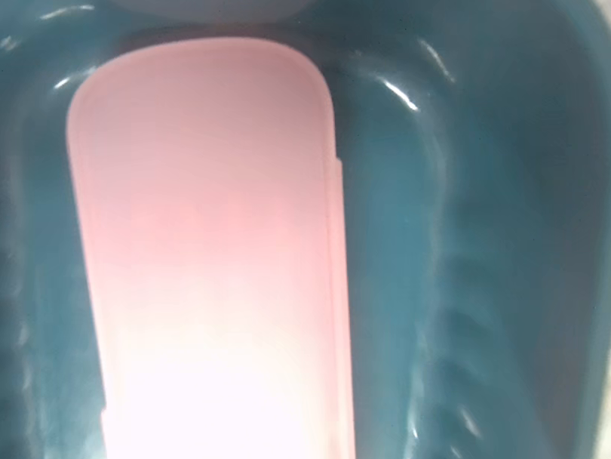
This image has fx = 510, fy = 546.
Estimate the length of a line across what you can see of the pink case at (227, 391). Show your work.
Physical size ~ 7.3 cm
Opposite edges: (106, 406), (350, 376)
Size in the image = sqrt((350 - 106)**2 + (406 - 376)**2) = 246 px
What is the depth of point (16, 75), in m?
0.137
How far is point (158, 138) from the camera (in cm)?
13.6
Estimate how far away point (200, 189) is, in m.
0.138
